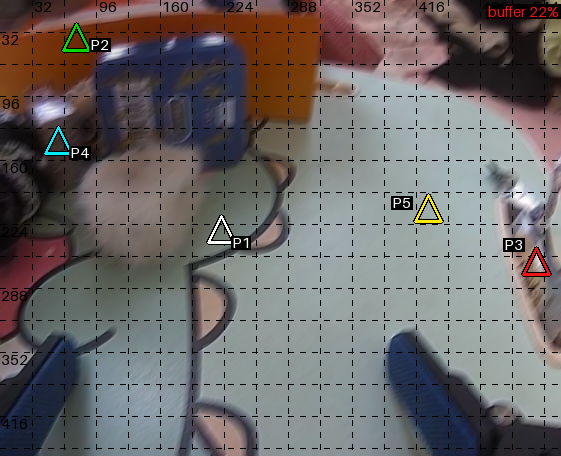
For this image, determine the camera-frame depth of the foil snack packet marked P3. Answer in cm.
14.5
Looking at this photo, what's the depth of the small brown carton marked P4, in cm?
14.9
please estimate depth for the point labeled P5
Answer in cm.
17.7
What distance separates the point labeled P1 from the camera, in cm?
15.5
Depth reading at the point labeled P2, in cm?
16.5
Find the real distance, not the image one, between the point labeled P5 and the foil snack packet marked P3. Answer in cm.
6.3
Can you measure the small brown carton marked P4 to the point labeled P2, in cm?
6.9
